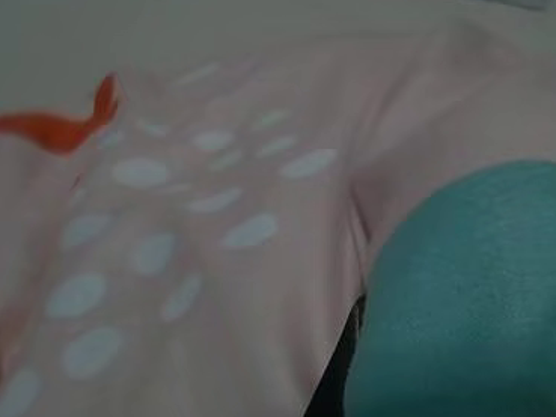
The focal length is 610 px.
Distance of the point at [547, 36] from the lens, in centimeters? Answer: 51.1 cm
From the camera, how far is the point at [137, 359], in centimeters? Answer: 11.9 cm
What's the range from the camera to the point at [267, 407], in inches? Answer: 3.9 in
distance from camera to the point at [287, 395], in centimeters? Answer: 9.9 cm
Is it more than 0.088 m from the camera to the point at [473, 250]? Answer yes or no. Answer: no
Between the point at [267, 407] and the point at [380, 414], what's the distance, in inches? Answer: 1.7 in
